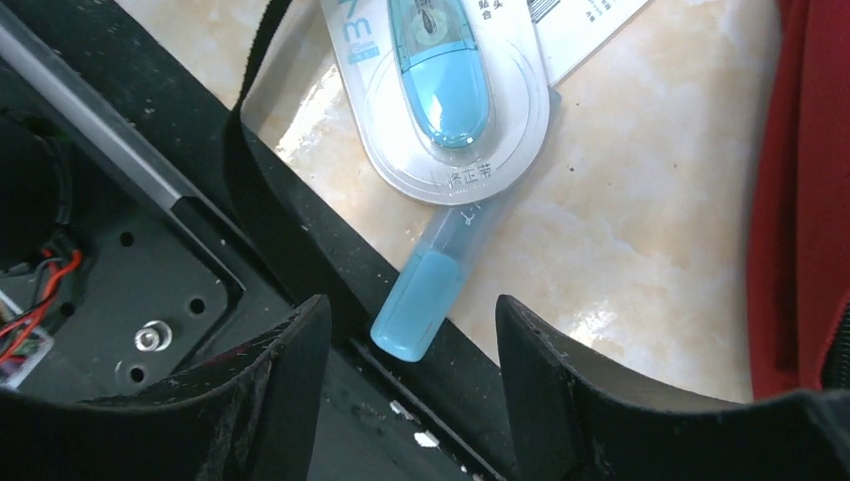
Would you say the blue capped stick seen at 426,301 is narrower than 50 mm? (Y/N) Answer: Y.
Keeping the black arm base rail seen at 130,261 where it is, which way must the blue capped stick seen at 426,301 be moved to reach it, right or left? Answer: left
